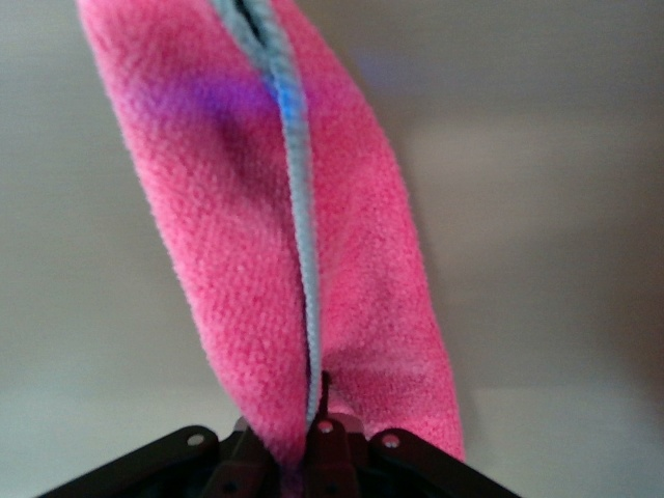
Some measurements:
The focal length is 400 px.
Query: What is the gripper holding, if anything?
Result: A fuzzy pink cloth
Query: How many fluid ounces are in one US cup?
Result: 8 fluid ounces
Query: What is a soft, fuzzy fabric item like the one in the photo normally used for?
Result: Wiping or drying things
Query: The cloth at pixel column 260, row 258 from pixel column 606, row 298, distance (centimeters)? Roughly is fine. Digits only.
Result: 12
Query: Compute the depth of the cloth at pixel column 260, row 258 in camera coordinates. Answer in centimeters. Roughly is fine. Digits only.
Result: 10
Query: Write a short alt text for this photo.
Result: Pink cloth with light blue edging in a black gripper
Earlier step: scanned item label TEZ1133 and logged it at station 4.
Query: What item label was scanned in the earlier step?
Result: The item label scanned was TEZ1133.
